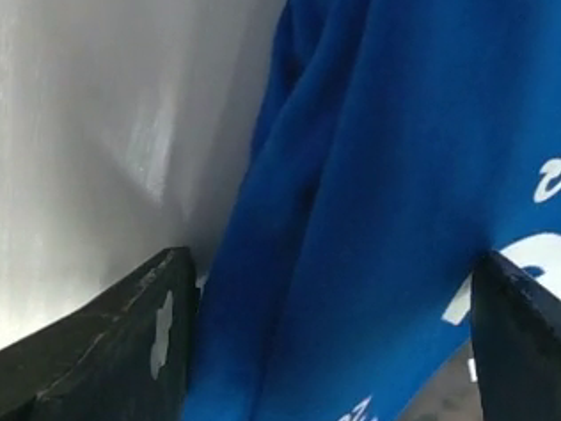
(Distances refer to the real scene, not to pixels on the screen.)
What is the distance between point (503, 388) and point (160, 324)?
0.054 meters

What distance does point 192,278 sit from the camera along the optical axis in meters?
0.148

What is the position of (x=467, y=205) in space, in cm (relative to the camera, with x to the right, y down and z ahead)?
(3.4, -0.1, 13.8)

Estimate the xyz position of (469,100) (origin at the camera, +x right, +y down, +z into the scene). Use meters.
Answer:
(0.032, -0.019, 0.126)

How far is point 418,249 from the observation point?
138 millimetres

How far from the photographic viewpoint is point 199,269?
15.8 cm

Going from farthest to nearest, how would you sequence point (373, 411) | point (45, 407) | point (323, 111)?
point (373, 411) > point (323, 111) > point (45, 407)

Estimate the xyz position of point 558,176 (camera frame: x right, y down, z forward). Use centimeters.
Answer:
(5.4, -0.7, 14.6)

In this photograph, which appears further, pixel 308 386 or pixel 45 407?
pixel 308 386

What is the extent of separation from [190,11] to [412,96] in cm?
3.9

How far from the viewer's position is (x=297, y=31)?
12.6 centimetres

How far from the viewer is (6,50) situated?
0.120 metres

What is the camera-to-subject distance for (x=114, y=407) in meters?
0.099

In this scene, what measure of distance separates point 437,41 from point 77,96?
0.196 feet

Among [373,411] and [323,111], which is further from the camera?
[373,411]

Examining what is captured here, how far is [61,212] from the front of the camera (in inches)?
5.55

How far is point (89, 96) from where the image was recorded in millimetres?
130

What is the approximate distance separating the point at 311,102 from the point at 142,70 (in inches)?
1.14

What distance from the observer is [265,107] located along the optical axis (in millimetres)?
136

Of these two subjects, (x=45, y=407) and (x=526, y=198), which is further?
(x=526, y=198)

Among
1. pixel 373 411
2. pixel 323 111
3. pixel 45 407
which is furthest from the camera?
pixel 373 411

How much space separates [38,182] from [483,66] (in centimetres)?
7.9

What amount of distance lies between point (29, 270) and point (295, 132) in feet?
0.188
